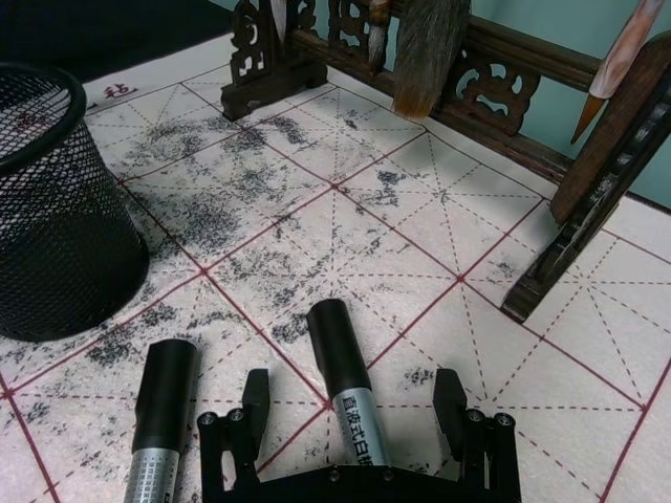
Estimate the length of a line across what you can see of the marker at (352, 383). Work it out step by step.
Real size ≈ 1.9 cm
Opposite edges: (327, 391), (369, 378)
Size in the image = √((369 - 327)² + (391 - 378)²) = 44 px
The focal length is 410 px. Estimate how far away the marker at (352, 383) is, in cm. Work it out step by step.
Depth = focal length × real size / size in the image = 410 × 1.9 / 44 = 17.7 cm
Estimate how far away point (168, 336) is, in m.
0.20
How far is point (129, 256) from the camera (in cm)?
21.0
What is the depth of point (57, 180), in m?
0.16
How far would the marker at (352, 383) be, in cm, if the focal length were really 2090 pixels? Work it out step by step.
Depth = focal length × real size / size in the image = 2090 × 1.9 / 44 = 90.2 cm
